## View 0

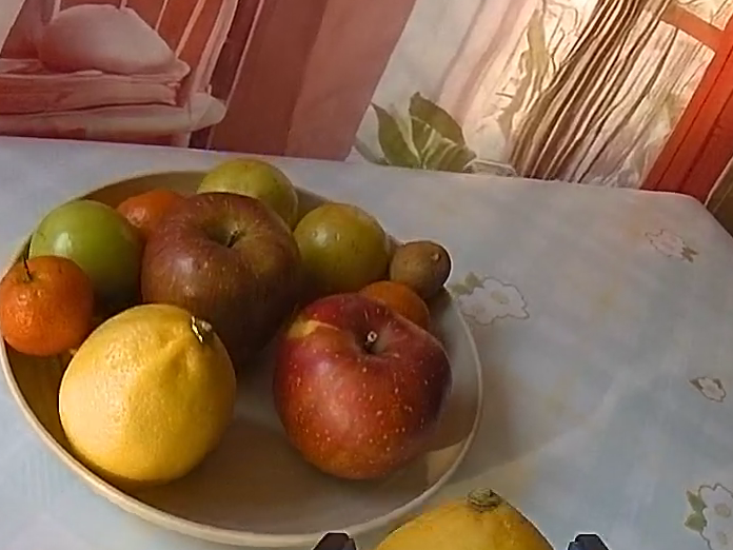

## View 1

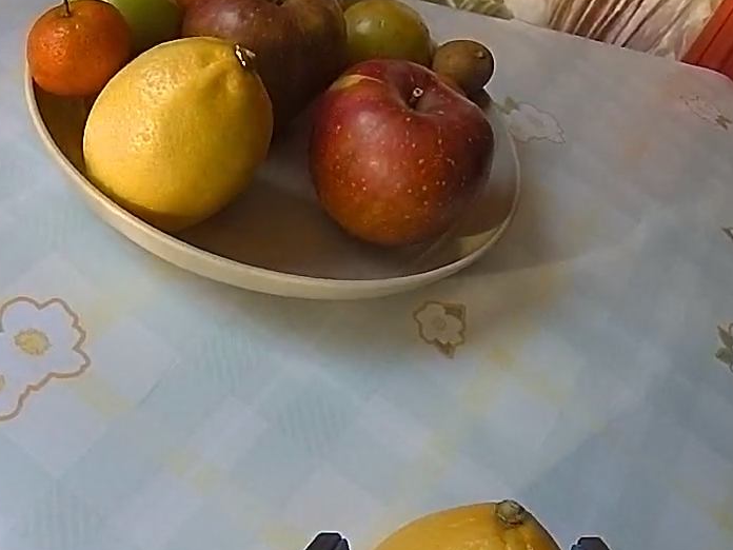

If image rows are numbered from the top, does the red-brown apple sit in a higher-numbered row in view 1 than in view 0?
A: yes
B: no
B

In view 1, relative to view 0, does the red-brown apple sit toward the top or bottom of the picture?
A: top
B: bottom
A

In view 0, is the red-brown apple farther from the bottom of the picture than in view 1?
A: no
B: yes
A

